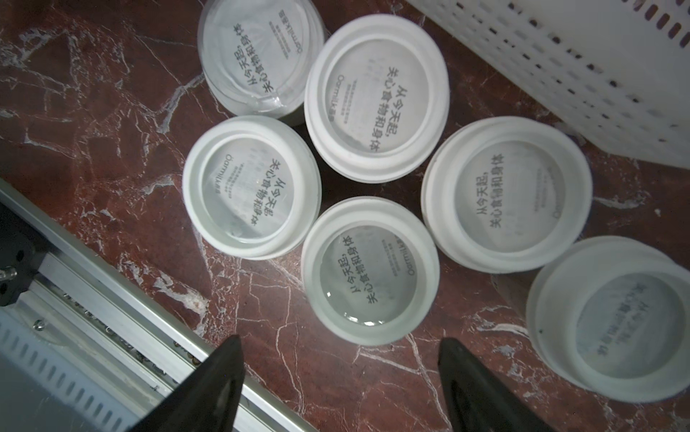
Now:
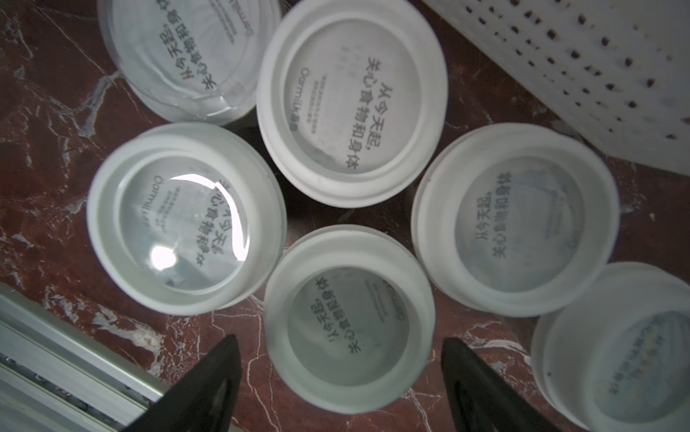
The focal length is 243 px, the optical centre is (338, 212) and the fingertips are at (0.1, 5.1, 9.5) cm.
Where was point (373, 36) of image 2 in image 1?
[393, 51]
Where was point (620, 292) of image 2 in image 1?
[599, 257]
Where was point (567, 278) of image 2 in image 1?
[551, 241]
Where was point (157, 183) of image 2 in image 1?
[228, 160]
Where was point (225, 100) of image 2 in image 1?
[280, 100]
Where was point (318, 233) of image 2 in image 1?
[346, 201]
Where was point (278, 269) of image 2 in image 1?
[314, 229]
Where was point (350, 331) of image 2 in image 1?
[369, 285]
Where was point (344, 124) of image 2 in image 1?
[369, 116]
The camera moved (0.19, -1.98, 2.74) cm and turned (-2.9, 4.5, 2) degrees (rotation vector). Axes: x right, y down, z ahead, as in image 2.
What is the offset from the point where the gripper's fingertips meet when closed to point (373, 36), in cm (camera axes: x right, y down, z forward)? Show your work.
Match in image 1: (393, 51)
Lens distortion: small
Corrected for the turn = (393, 51) rotated by (2.9, -4.5, -2) degrees = (369, 34)
Shift in x = 369 - 373 = -4 px, too small to triangulate
Depth by eye ≈ 8.5 cm
Right of the camera ≈ 1.2 cm
Down from the camera ≈ -5.8 cm
Offset = (right, down, depth) - fingertips = (1.2, -5.8, 8.5) - (0.1, 5.1, 9.5) = (1.1, -10.9, -1.0) cm
Is that point where the fingertips would close? no
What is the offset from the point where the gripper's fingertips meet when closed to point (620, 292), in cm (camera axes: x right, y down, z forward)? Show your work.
Match in image 1: (599, 257)
Lens distortion: small
Corrected for the turn = (599, 257) rotated by (2.9, -4.5, -2) degrees = (561, 233)
Shift in x = 561 - 620 = -59 px
Pixels from centre = 561 - 338 = 223 px
Depth = (focal length * move right - pixels from centre * move ahead) / shift = (243 * 0.19 - 223 * 2.74) / (-59) = (46.17 - 611.02) / (-59) = -564.85 / (-59) = 9.6 cm
Right of the camera ≈ 11.1 cm
Down from the camera ≈ 3.0 cm
Offset = (right, down, depth) - fingertips = (11.1, 3.0, 9.6) - (0.1, 5.1, 9.5) = (11.0, -2.1, 0.1) cm
Is that point where the fingertips would close? no
